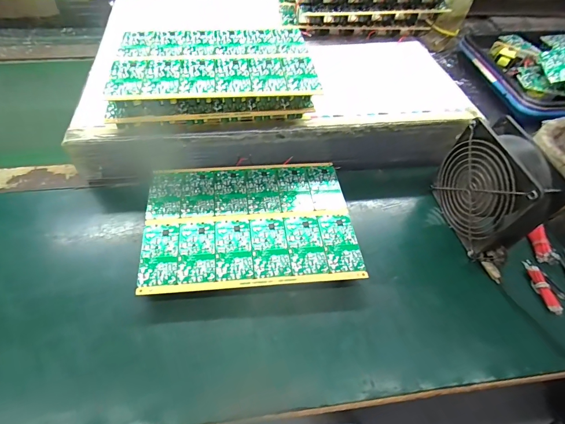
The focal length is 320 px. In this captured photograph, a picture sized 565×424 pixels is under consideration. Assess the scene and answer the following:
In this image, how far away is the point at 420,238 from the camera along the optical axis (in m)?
0.426

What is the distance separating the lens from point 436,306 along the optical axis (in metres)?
0.366

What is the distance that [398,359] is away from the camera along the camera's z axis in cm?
32.8

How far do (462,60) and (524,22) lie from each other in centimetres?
28.9

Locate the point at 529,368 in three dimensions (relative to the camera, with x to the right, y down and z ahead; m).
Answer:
(0.241, 0.153, 0.338)

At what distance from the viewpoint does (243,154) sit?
0.418 meters

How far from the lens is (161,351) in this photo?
0.305 metres

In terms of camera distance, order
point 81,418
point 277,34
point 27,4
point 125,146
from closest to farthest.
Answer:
point 81,418 < point 125,146 < point 277,34 < point 27,4

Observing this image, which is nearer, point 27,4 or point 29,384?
point 29,384

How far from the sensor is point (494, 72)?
601mm

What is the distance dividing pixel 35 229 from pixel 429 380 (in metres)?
0.469

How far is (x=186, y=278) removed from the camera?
330mm

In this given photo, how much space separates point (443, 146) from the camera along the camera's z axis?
44.9 centimetres

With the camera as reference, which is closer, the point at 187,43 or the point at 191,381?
the point at 191,381

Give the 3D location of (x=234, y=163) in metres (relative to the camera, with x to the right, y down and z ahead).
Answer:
(-0.065, -0.065, 0.427)

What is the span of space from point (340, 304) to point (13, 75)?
2.402 ft

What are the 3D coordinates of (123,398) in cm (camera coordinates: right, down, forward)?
(-14.3, 16.8, 27.8)

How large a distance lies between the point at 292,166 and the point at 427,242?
0.649 feet

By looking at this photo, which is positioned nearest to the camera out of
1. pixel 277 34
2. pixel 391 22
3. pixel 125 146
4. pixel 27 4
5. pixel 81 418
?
pixel 81 418

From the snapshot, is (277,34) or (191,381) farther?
(277,34)

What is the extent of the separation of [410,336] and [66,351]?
1.134ft

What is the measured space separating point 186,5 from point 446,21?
512 millimetres

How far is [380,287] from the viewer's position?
14.65 inches
